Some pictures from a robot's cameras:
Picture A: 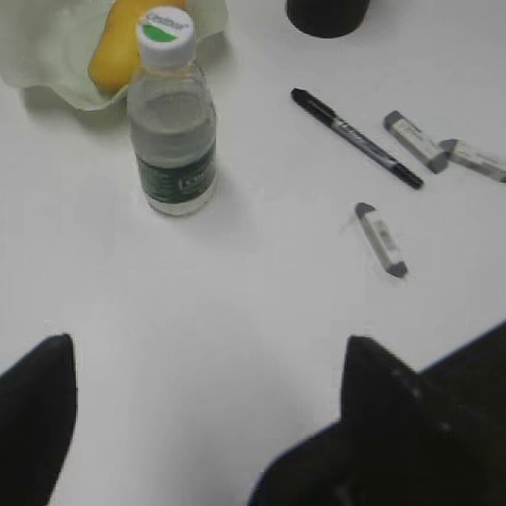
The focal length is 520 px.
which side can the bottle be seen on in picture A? left
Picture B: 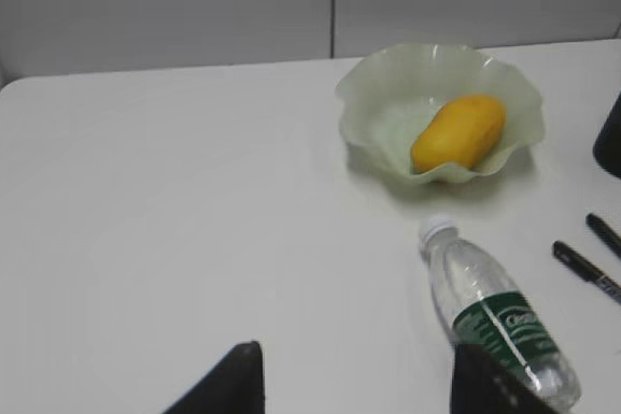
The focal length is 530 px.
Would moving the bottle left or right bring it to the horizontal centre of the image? left
